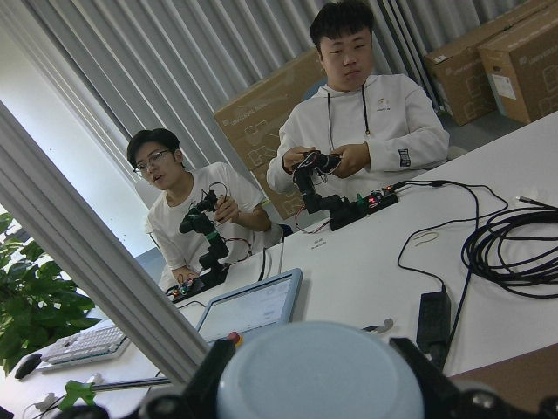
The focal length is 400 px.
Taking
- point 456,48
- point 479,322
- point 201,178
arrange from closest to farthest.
point 479,322, point 201,178, point 456,48

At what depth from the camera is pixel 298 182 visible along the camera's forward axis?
3.855 feet

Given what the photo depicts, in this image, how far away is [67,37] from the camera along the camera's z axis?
3.01 meters

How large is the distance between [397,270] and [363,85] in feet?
2.46

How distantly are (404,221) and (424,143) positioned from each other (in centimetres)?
43.2

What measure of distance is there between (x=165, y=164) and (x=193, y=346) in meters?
1.11

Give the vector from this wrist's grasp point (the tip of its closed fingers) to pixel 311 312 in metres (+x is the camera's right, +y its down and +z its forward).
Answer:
(0.050, 0.171, 0.722)

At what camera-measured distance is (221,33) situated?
9.628 ft

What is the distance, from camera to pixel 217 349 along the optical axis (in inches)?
5.61

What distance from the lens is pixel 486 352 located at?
59.9 centimetres

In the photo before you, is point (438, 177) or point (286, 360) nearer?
point (286, 360)

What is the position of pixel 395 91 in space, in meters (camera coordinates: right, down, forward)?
(0.377, -0.391, 1.364)

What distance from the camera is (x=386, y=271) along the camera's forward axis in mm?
863

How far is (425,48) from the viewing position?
2894 mm

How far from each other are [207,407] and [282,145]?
1.43m

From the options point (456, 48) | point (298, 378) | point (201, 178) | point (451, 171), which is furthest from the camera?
point (456, 48)

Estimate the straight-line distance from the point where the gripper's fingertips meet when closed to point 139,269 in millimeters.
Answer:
345

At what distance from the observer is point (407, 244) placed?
897 millimetres

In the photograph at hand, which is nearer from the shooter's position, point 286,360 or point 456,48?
point 286,360

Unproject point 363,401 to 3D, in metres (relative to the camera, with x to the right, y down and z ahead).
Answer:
(0.021, 0.051, 0.106)

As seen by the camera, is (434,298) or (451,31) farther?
(451,31)

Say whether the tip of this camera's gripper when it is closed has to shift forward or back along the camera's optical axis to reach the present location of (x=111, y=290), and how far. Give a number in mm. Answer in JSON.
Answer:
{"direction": "forward", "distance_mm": 292}

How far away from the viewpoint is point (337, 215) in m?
1.12

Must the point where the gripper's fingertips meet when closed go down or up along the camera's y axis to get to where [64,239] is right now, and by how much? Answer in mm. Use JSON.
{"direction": "up", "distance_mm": 26}

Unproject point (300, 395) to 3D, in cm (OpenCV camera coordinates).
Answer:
(0.4, 5.1, 10.9)

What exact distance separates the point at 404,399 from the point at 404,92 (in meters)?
1.39

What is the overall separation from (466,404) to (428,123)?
4.422 ft
